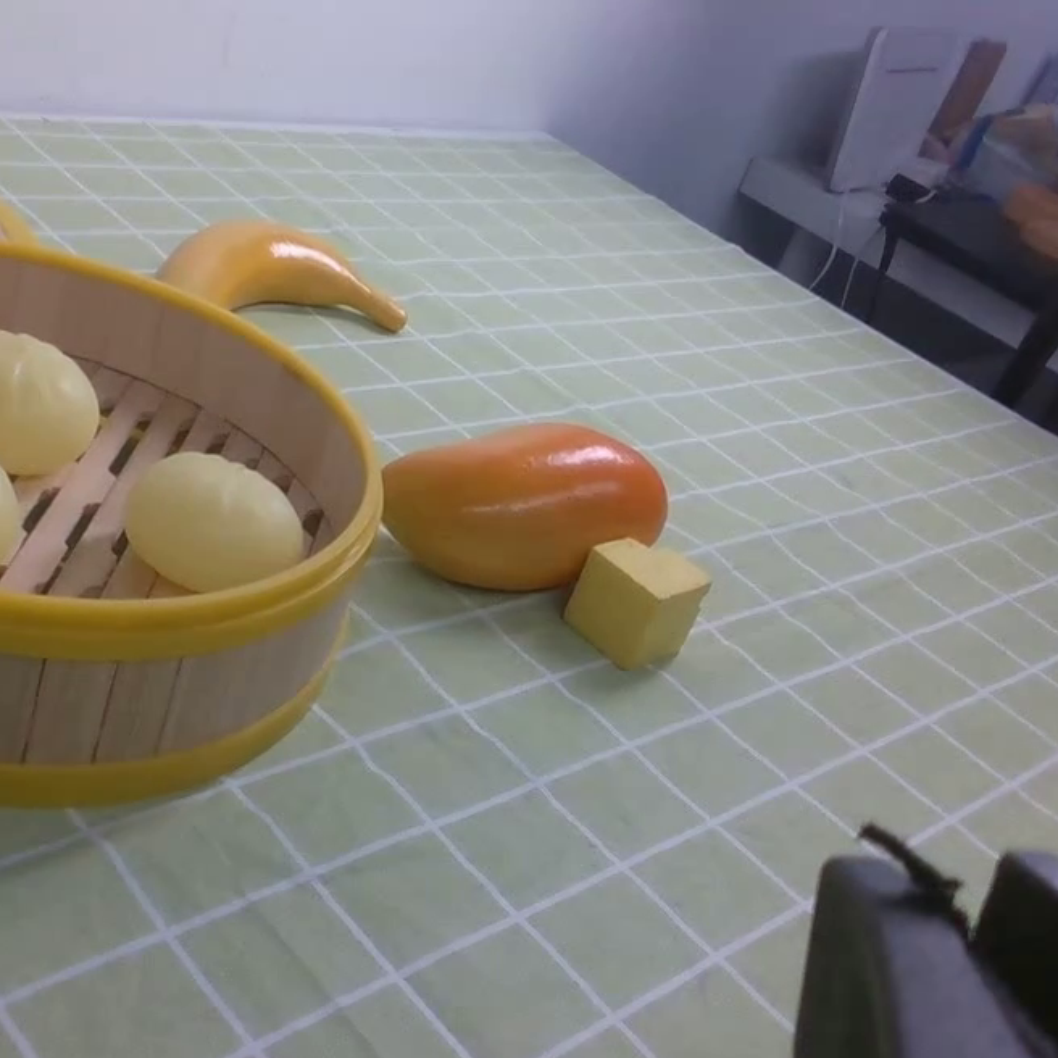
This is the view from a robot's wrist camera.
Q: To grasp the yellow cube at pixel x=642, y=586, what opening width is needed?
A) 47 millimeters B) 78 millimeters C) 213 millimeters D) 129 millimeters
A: A)
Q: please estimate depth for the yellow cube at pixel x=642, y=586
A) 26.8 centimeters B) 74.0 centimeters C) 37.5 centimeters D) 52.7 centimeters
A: D)
